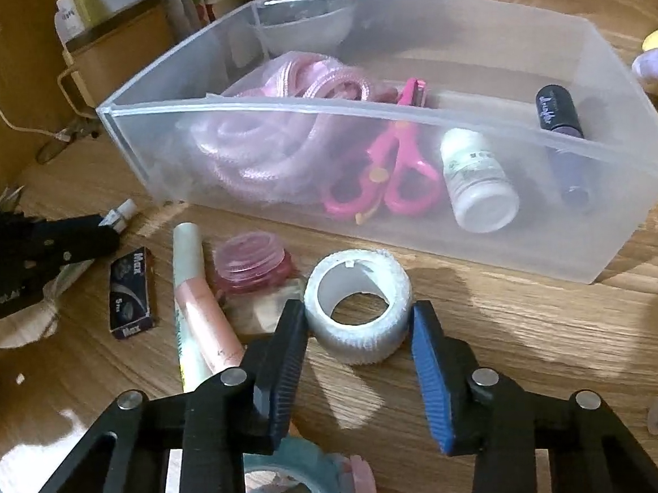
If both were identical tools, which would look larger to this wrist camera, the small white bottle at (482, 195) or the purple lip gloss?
The small white bottle
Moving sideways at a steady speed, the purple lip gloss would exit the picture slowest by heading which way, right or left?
Left
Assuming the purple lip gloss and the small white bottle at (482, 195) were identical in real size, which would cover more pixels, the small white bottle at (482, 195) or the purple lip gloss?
The small white bottle
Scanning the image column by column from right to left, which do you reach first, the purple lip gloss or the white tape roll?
The purple lip gloss
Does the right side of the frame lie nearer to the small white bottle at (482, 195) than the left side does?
Yes
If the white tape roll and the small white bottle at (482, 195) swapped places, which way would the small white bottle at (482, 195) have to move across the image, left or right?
Left
